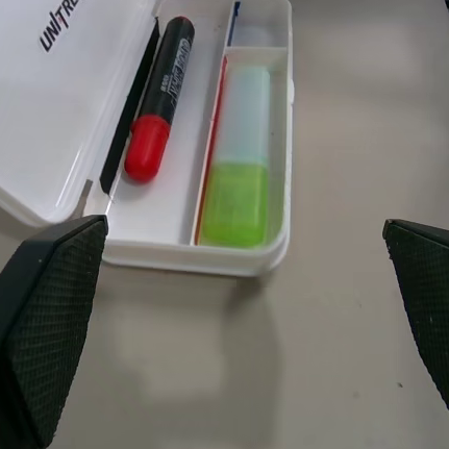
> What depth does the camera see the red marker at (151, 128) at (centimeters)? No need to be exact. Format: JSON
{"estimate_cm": 19}
